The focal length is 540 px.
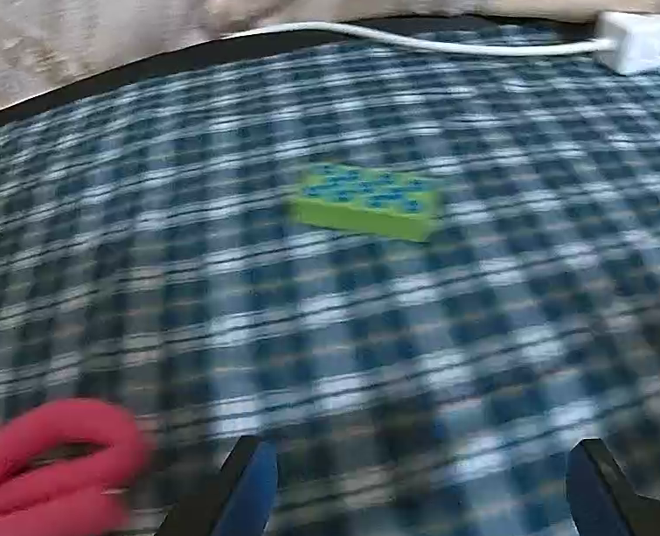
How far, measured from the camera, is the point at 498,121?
0.991 feet

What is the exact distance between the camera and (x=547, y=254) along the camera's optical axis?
22.3 centimetres

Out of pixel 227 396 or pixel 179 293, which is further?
pixel 179 293

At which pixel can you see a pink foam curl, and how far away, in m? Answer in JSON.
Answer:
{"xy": [52, 475], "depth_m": 0.155}

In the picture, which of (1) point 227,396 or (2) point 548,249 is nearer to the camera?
(1) point 227,396

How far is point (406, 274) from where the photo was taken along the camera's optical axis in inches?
8.74

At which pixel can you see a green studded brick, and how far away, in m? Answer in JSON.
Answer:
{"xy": [369, 203], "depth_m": 0.235}

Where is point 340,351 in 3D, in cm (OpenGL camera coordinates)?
(0.4, -3.1, -19.7)

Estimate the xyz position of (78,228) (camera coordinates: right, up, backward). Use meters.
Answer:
(-0.136, 0.022, -0.266)

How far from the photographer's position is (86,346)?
210mm

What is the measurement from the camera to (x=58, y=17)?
0.363 metres

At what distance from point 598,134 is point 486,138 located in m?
0.073

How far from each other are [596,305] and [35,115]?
41.6 centimetres

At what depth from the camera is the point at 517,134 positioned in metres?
0.291

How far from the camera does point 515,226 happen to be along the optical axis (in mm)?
236

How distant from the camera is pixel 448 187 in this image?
0.854ft

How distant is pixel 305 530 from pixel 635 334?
14.5 cm

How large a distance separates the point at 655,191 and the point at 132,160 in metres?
0.297

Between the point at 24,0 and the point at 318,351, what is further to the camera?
the point at 24,0
